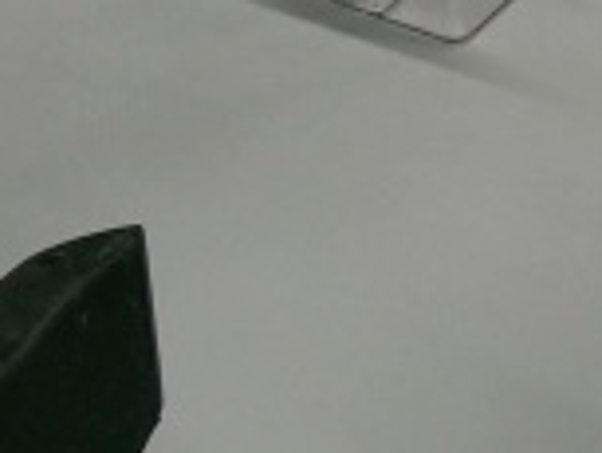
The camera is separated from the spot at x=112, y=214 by 31 cm.
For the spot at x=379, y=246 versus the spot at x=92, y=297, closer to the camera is the spot at x=92, y=297.
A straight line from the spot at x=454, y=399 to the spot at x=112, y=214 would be 14 cm long.
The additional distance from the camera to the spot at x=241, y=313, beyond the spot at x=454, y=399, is 4 cm.
